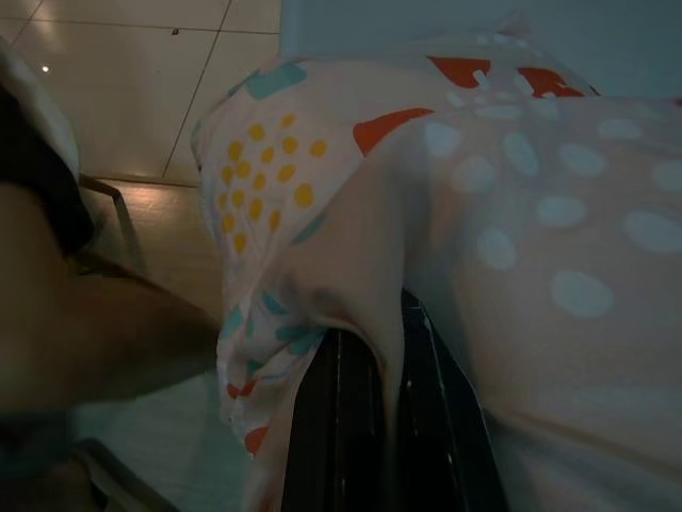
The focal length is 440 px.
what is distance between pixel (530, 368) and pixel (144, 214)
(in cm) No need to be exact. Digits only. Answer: 103
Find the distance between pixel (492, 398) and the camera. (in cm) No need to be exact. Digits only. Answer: 8
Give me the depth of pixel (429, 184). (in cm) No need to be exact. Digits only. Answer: 11
